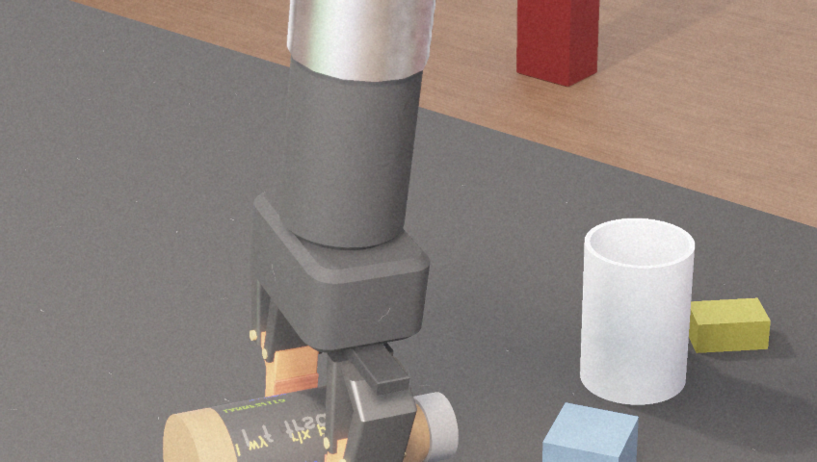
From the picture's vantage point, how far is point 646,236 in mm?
1011

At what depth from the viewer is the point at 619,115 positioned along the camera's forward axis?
348.9 centimetres

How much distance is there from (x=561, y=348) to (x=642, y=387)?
8.1cm

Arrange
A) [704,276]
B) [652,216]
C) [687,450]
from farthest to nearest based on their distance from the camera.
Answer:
1. [652,216]
2. [704,276]
3. [687,450]

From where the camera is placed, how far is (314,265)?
62.3cm

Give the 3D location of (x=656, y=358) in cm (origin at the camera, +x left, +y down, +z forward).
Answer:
(-14.8, 7.6, 98.1)

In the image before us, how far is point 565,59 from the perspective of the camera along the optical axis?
360.7 cm

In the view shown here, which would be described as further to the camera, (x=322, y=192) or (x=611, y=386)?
(x=611, y=386)

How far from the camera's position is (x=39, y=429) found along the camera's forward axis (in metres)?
0.981

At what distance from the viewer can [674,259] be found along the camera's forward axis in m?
1.005

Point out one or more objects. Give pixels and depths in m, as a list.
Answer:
- mug (636,310): 0.965 m
- block (728,325): 1.039 m

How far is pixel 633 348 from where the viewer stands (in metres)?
0.977

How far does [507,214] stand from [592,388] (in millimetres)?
254

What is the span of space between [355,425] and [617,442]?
28.6 cm

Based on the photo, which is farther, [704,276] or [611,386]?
[704,276]

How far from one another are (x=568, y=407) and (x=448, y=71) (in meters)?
2.855

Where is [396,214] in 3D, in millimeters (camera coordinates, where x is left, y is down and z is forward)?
(5, -6, 634)

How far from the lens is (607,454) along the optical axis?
2.867ft
